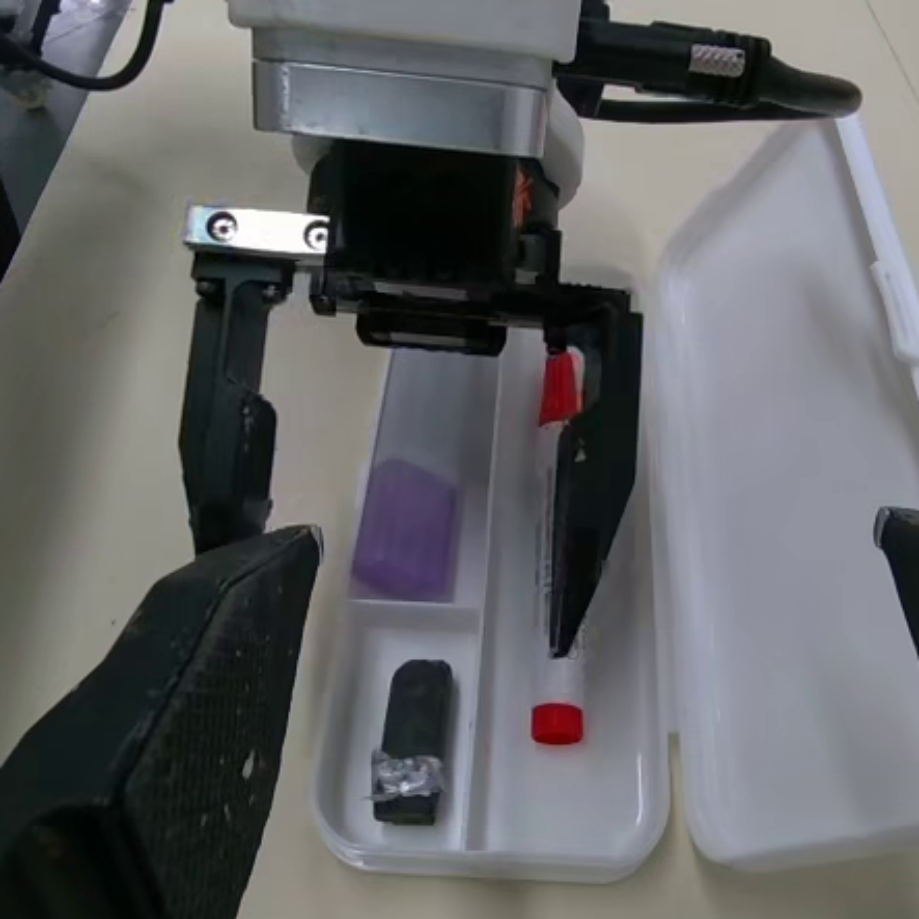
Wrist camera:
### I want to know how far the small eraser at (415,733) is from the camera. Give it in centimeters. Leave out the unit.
20.6

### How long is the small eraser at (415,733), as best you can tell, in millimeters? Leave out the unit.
41

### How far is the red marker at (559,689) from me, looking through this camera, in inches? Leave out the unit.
8.4

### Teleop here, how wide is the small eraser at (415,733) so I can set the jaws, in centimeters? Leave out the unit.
1.6

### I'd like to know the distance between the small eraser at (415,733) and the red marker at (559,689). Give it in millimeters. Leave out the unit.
38

